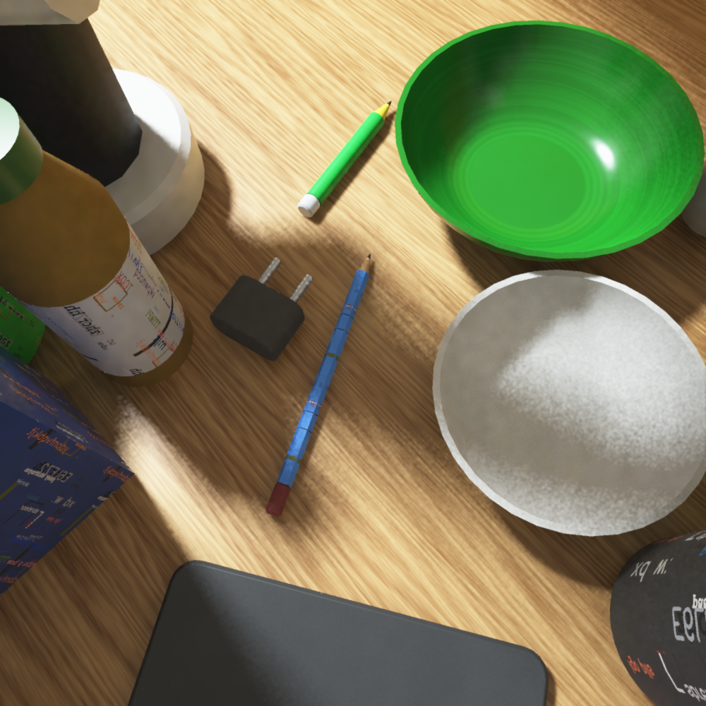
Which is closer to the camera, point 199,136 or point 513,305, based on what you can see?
point 513,305

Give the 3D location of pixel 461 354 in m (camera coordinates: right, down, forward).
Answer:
(0.049, 0.000, 0.266)

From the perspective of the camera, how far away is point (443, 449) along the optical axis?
26.9 centimetres

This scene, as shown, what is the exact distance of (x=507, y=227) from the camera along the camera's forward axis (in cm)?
30.8

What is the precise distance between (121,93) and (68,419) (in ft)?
0.496

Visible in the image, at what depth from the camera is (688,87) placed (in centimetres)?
34.8

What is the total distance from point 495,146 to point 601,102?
2.35 inches

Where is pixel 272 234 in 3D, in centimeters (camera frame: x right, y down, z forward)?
(-4.3, -6.3, 31.6)

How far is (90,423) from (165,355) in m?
0.049

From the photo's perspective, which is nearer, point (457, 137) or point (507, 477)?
point (507, 477)

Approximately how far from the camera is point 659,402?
0.259 m

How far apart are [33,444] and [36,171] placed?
87mm

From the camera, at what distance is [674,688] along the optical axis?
0.636 feet

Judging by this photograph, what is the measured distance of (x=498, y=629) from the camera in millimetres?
240

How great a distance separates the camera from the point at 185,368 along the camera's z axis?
0.287 meters

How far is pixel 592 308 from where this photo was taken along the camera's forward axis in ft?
0.891

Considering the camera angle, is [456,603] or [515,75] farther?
[515,75]
